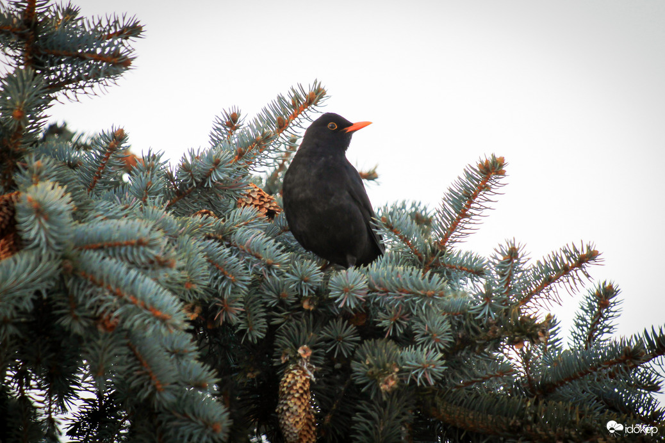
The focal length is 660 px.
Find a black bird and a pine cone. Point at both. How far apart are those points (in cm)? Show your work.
Black bird: at (330, 196), depth ≈ 78.9 cm
Pine cone: at (260, 201), depth ≈ 70.2 cm
Offset across the image ≈ 7.5 cm
Depth offset = 78.9 - 70.2 = 8.7 cm
Total distance = √(offset across the image² + depth offset²) = √(7.5² + 8.7²) = 11.5 cm
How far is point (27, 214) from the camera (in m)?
0.387
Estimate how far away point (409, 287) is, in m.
0.497
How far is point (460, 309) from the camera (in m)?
0.498
